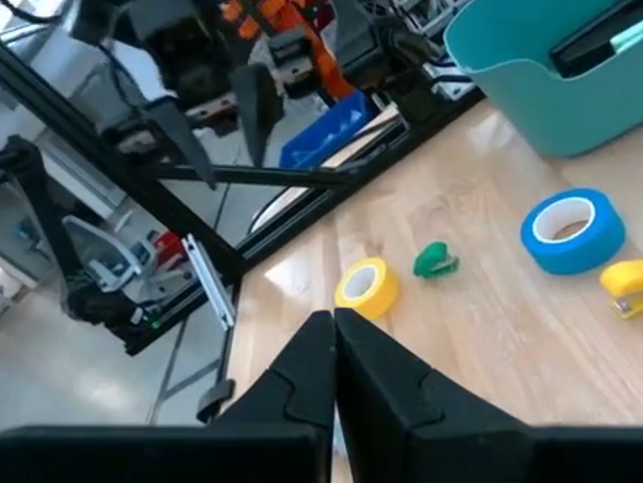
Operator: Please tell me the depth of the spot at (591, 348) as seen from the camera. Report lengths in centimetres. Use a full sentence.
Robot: The picture puts the spot at (591, 348) at a depth of 30.3 centimetres.
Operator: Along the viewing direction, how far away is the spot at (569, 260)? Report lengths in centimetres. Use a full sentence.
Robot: Looking through the camera, the spot at (569, 260) is about 33.7 centimetres away.
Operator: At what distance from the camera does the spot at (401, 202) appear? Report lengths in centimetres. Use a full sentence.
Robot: Relative to the camera, the spot at (401, 202) sits at a depth of 56.9 centimetres.
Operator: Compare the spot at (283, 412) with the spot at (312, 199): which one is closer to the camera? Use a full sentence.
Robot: In the comparison between the spot at (283, 412) and the spot at (312, 199), the closer to the camera is the spot at (283, 412).
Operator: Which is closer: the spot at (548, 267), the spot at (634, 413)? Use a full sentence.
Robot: Between the spot at (548, 267) and the spot at (634, 413), the one that comes first in depth is the spot at (634, 413).
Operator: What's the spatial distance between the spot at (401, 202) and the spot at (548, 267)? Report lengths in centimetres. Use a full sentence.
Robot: The distance of the spot at (401, 202) from the spot at (548, 267) is about 23.8 centimetres.
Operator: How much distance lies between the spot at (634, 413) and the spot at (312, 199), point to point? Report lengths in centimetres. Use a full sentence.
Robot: The distance of the spot at (634, 413) from the spot at (312, 199) is about 49.9 centimetres.
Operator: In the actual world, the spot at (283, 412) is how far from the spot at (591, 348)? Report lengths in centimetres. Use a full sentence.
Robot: From the spot at (283, 412) to the spot at (591, 348) it is 30.0 centimetres.
